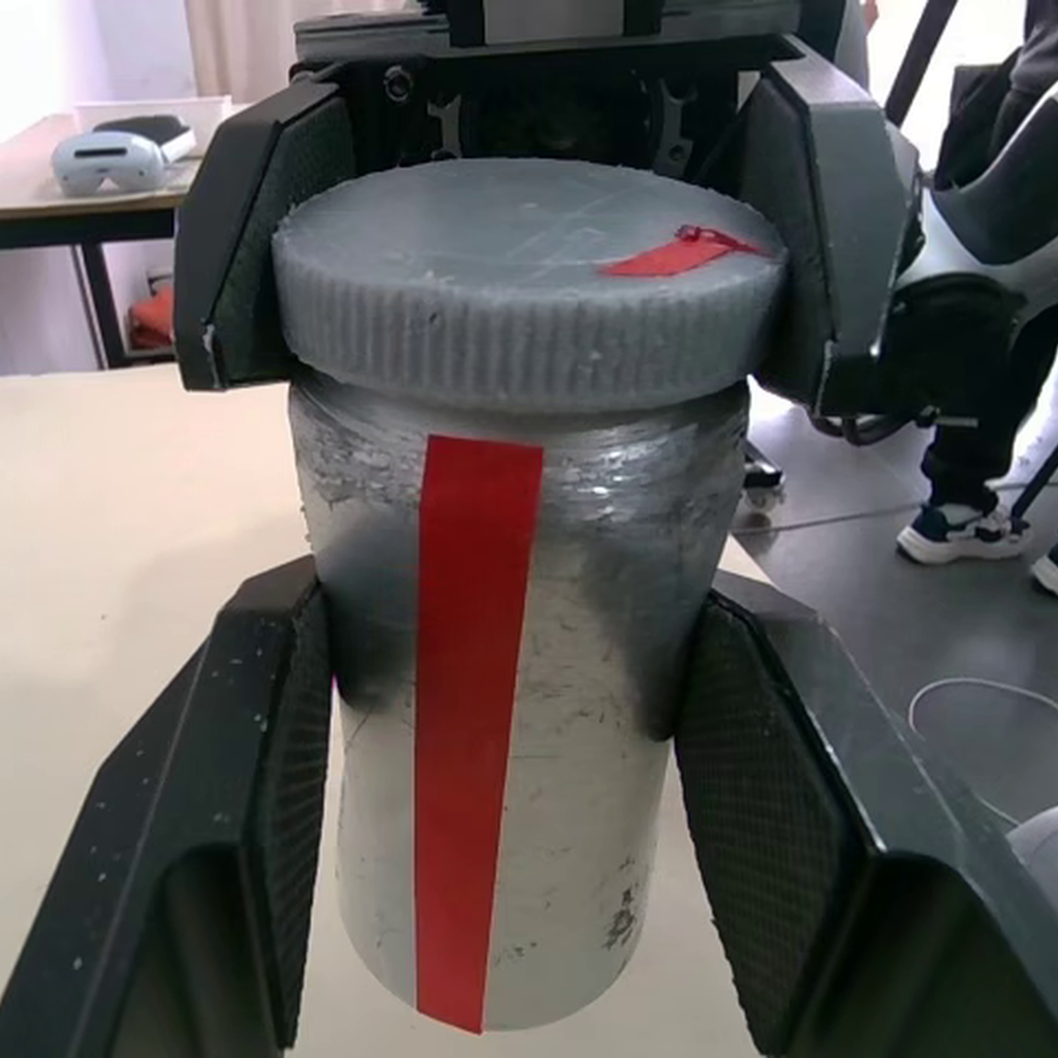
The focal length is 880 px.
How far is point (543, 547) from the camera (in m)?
0.07
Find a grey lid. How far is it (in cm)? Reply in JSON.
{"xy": [444, 281], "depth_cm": 6.6}
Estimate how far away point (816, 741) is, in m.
0.06
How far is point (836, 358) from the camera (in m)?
0.07
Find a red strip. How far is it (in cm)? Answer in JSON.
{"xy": [477, 516], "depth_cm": 7.1}
